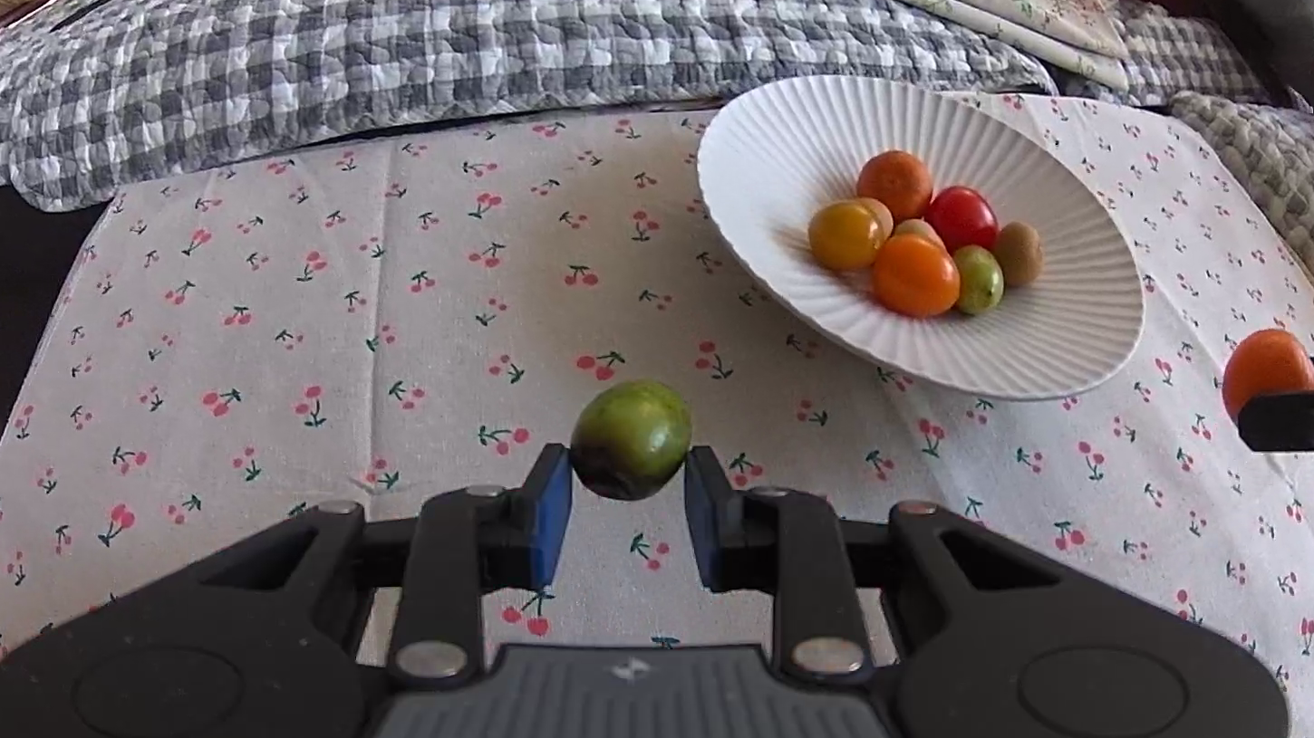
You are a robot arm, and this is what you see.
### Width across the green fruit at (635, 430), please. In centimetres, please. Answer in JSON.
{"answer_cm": 2.6}

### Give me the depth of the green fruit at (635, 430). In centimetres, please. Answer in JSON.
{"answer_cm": 15.1}

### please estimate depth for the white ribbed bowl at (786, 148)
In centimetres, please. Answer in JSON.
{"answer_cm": 31.4}

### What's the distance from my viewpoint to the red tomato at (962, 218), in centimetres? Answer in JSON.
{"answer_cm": 27.8}

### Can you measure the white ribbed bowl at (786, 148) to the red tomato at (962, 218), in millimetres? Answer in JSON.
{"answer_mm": 91}

